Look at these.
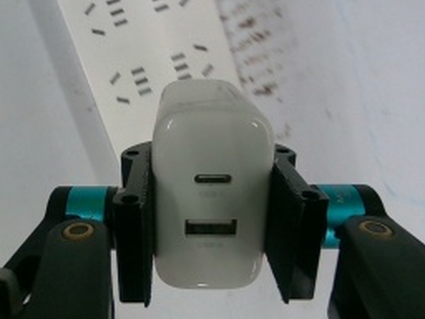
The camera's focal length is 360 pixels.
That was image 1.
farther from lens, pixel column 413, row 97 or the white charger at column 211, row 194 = Pixel column 413, row 97.
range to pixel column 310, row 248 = 8.3cm.
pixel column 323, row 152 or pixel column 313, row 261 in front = Pixel column 313, row 261.
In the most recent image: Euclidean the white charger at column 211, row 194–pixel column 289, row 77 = 17.9cm.
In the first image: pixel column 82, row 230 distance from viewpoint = 7.1cm.
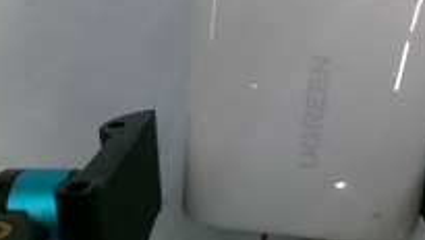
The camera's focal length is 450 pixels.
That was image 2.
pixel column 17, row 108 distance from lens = 11.6cm.
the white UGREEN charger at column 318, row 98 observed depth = 8.1cm.
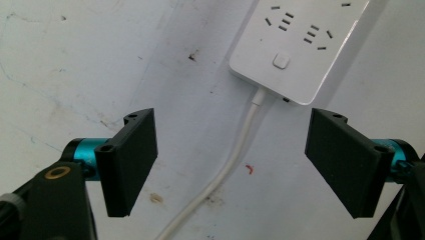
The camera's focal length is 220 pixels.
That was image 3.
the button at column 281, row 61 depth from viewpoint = 19.6cm.
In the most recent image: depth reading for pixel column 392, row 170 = 7.5cm.
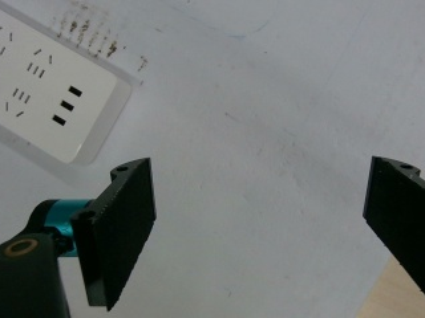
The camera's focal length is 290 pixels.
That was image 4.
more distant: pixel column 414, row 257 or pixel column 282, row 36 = Pixel column 282, row 36.
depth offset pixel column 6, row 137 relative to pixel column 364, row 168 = 4.3cm.
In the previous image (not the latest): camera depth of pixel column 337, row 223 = 23.1cm.
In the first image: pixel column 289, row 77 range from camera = 25.0cm.
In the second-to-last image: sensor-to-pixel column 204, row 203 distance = 24.3cm.
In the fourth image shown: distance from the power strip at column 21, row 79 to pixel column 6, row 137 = 6.7cm.
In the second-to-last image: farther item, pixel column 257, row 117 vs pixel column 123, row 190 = Pixel column 257, row 117.
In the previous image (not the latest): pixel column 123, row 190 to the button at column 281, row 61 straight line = 17.1cm.
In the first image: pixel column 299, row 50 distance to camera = 24.8cm.
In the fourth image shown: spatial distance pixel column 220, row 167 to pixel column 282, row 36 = 13.1cm.
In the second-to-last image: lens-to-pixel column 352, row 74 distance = 22.0cm.
